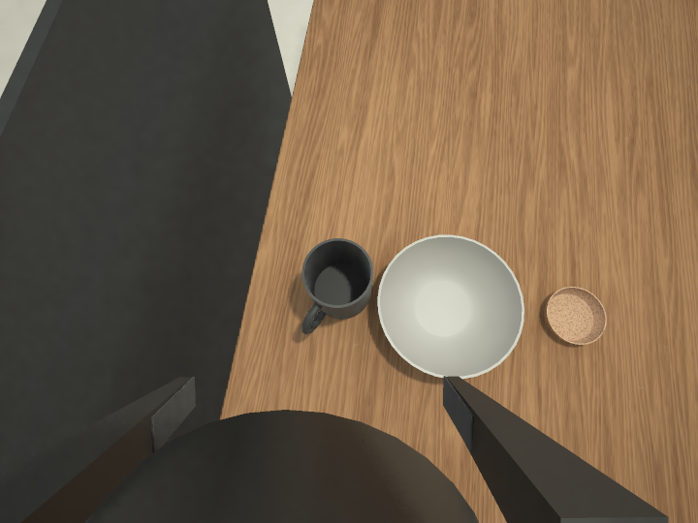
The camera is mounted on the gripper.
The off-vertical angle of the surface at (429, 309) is 90 deg.
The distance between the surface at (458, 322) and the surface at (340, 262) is 17.8 centimetres.
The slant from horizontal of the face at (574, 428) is 0 deg.
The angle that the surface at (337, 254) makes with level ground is 90 deg.
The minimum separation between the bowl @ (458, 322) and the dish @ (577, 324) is 5.1 centimetres.
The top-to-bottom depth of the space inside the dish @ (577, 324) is 1.7 centimetres.
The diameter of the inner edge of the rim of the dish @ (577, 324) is 7.2 centimetres.
